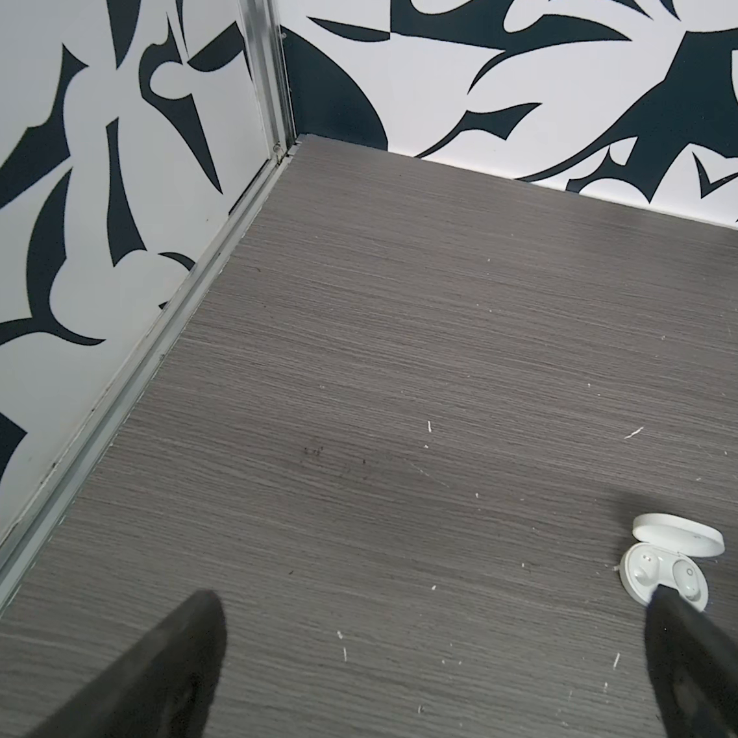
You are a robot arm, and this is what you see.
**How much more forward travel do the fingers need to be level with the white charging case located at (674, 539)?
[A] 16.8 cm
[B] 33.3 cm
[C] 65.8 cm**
A

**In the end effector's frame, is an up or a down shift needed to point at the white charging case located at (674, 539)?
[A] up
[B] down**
B

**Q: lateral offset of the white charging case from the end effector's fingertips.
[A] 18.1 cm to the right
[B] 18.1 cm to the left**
A

